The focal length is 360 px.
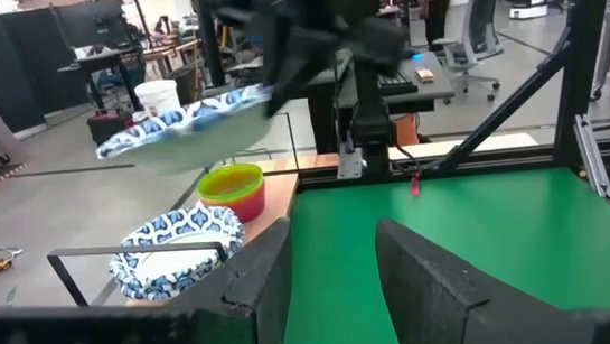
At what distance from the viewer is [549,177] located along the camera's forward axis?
675 millimetres

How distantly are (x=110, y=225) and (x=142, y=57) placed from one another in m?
2.63

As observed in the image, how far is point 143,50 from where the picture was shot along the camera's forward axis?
4.51m

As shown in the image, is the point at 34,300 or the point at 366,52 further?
the point at 34,300

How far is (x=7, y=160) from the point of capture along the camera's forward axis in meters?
4.10

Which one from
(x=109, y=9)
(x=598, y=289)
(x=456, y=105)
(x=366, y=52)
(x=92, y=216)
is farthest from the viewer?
(x=109, y=9)

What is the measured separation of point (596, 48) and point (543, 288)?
42.2cm

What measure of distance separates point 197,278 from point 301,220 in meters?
0.28

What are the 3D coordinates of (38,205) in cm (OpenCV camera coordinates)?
(-227.3, 28.7, 304.4)

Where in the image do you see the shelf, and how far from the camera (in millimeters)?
(268, 208), 660 millimeters

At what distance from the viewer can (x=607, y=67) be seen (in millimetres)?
2992

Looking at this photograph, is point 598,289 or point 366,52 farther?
point 598,289

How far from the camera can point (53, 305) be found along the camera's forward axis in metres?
1.91

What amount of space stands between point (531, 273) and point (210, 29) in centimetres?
107.2

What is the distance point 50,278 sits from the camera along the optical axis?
83.84 inches

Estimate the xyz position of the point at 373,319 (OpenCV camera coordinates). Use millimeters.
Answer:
(88, 190, 467)

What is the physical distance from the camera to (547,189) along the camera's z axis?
64.4 cm

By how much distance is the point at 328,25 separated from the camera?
0.960ft
